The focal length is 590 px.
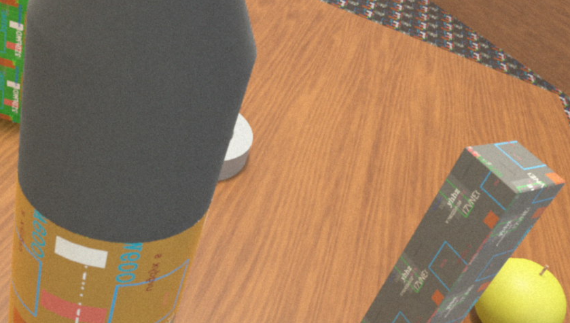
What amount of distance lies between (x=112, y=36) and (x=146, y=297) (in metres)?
0.129

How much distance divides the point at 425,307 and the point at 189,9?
0.772 feet

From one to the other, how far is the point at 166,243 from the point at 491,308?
0.314 m

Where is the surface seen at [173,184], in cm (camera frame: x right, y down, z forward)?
(-4.4, 0.9, 23.2)

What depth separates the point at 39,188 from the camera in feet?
0.770

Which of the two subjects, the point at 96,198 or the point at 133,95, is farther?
the point at 96,198

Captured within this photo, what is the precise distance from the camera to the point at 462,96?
878 millimetres

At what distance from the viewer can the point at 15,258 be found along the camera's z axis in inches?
10.75

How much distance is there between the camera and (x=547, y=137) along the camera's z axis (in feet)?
2.807

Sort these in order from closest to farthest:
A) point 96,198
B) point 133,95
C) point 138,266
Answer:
point 133,95
point 96,198
point 138,266

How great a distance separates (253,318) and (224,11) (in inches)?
10.95

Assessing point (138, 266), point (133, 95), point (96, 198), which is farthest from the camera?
point (138, 266)

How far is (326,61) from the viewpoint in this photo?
0.828m

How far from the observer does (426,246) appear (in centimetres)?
34.5

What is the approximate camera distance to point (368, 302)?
48.0 centimetres

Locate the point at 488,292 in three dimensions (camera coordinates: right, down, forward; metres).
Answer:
(0.163, 0.105, 0.473)

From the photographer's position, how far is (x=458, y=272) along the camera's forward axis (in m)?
0.328

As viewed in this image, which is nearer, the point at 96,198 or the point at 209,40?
the point at 209,40

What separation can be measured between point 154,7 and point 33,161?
84 millimetres

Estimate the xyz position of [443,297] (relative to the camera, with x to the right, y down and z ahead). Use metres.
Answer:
(0.091, 0.078, 0.339)

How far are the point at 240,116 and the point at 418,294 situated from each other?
30.1 centimetres

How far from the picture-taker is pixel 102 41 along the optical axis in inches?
7.65
